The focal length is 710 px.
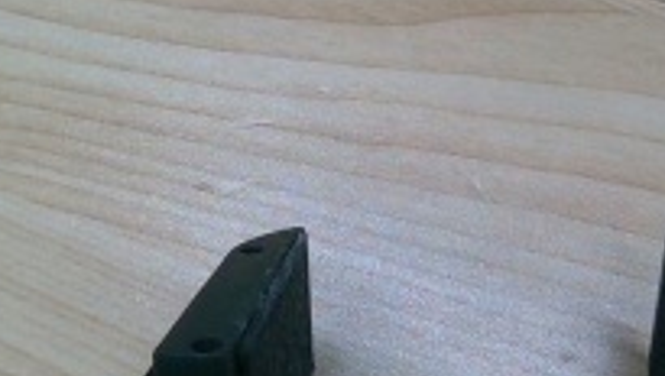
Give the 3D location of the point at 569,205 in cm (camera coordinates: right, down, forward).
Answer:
(4.1, 0.3, 11.8)

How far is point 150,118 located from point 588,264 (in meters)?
0.084

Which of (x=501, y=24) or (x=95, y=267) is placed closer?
(x=95, y=267)

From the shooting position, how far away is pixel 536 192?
12.0cm

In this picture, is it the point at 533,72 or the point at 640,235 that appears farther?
the point at 533,72

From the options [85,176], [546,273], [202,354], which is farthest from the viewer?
[85,176]

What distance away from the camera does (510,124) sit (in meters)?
0.129

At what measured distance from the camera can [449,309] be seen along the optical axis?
109 mm

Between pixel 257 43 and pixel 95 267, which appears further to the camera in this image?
pixel 257 43

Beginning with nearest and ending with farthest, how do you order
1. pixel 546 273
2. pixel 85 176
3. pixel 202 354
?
1. pixel 202 354
2. pixel 546 273
3. pixel 85 176

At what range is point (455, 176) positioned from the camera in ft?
0.406

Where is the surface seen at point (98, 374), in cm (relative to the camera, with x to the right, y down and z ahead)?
(-3.5, 2.9, 11.0)

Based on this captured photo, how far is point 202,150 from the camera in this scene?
13.3 cm

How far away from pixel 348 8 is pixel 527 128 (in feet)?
0.155

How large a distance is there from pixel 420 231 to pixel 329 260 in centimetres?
1.6

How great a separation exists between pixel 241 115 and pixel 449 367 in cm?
6.3

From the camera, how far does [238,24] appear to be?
152mm

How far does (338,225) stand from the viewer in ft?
0.396

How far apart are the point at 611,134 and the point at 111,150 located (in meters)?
0.091

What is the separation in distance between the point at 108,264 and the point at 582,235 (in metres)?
0.079

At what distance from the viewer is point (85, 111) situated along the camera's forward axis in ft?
0.466

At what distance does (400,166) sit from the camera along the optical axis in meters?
0.126

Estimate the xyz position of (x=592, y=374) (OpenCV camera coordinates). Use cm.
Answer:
(3.9, 2.8, 10.0)
